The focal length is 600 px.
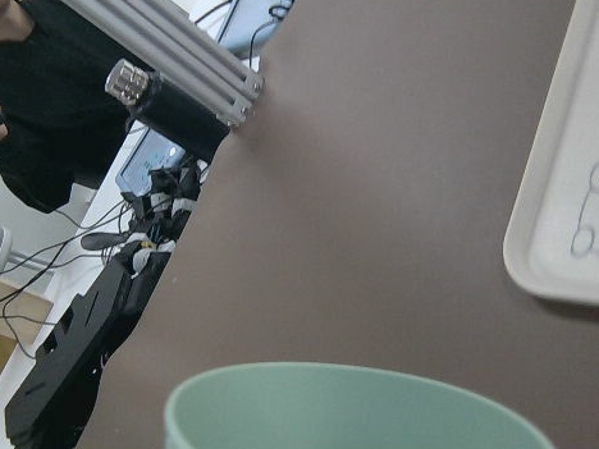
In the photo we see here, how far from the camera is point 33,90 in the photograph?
156.1cm

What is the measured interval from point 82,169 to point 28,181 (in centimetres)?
18.6

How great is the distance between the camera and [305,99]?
650 mm

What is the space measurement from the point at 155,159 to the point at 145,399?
0.60 meters

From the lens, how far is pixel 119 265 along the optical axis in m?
0.77

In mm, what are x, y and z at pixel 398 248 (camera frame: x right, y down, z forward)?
(74, 18, 448)

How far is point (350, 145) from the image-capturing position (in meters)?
0.55

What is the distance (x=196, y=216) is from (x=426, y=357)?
15.35 inches

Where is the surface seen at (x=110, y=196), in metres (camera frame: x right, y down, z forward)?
(-0.412, -0.061, 1.286)

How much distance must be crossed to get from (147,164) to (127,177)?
0.240ft

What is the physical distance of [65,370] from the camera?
0.69 m

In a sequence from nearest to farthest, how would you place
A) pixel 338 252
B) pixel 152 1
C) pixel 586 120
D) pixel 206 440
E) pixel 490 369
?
pixel 206 440 < pixel 490 369 < pixel 586 120 < pixel 338 252 < pixel 152 1

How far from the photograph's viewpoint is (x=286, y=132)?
64.7cm

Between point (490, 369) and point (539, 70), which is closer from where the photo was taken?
point (490, 369)

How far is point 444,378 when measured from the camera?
369mm

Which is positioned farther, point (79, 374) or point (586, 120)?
point (79, 374)

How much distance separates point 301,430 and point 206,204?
556 mm

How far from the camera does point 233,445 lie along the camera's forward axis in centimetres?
15.6

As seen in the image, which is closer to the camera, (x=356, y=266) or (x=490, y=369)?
(x=490, y=369)

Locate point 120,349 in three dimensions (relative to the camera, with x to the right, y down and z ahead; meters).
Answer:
(-0.206, 0.145, 0.678)

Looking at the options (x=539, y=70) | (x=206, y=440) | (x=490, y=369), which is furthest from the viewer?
(x=539, y=70)

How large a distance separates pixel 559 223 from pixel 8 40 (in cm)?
156.1

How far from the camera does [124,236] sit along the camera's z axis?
3.289 feet
